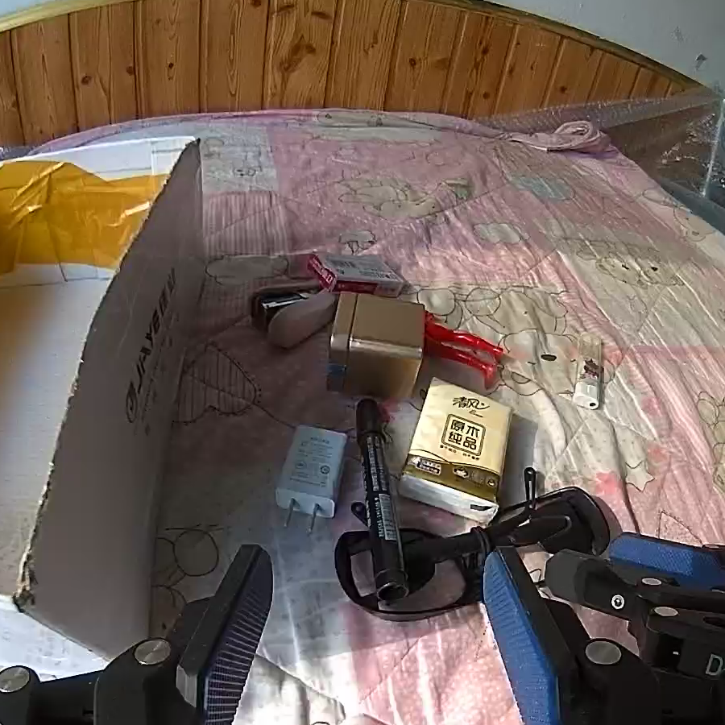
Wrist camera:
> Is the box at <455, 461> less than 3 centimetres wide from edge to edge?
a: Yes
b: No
b
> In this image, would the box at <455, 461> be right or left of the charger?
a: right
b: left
a
